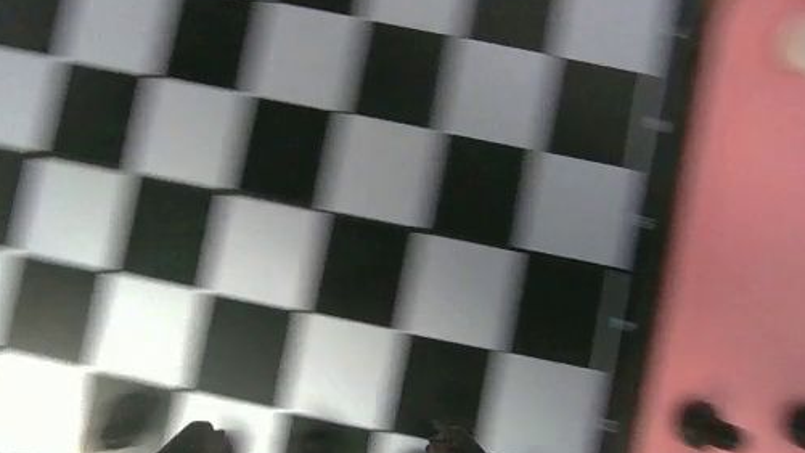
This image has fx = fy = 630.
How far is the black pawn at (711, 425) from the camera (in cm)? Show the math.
Actual size ≈ 1.8 cm
Edge pixels: (678, 422), (735, 428)
Size in pixels = √((735 − 678)² + (428 − 422)²) = 57 px
Depth = focal length × actual size / size in pixels = 630 × 1.8 / 57 = 19.9 cm
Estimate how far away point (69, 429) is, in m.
0.198
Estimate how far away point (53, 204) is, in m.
0.203
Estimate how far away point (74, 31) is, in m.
0.207
